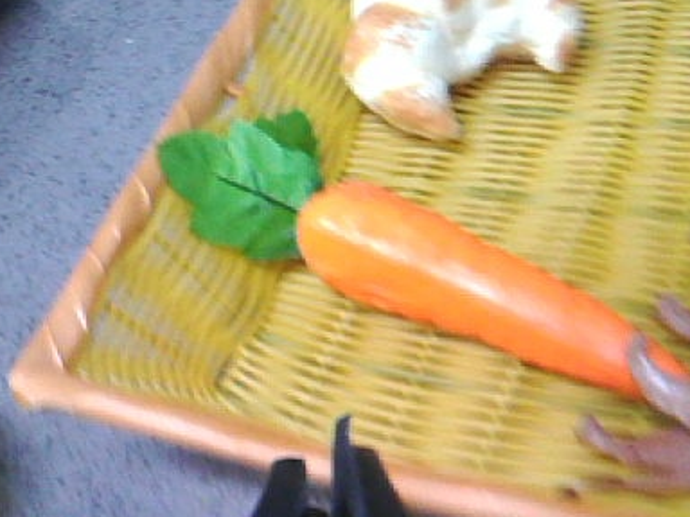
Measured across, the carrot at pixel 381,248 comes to 3.2 cm.
